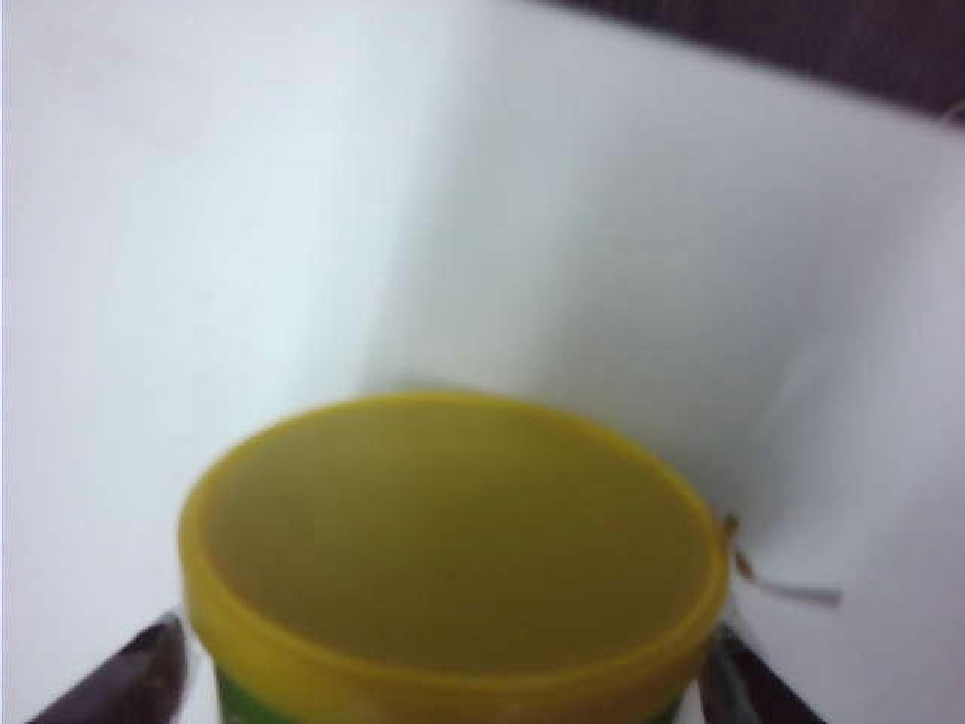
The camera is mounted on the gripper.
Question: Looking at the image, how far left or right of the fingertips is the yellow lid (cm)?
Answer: It's 0.1cm to the left.

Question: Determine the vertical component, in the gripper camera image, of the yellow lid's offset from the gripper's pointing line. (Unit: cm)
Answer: Looks like 0.9cm up.

